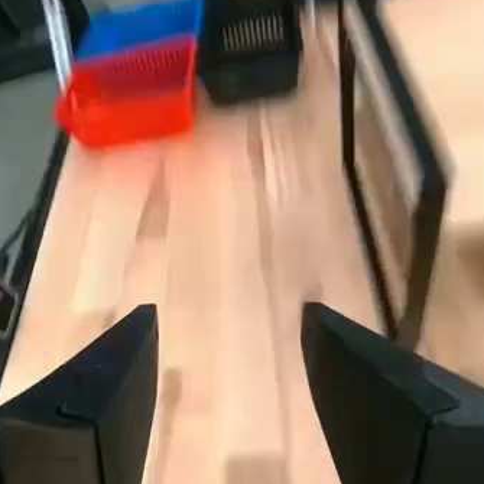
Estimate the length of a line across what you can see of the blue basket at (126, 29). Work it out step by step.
Real size ≈ 16.2 cm
Opposite edges: (83, 39), (201, 12)
Apparent size = √((201 − 83)² + (39 − 12)²) = 121 px
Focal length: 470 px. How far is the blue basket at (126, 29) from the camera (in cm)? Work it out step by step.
Depth = focal length × real size ÷ apparent size = 470 × 16.2 ÷ 121 = 62.9 cm
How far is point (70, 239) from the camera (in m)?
0.47
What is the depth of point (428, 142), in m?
0.17
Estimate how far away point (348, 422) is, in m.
0.08
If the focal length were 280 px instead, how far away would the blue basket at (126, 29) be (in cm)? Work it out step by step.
Depth = focal length × real size ÷ apparent size = 280 × 16.2 ÷ 121 = 37.5 cm
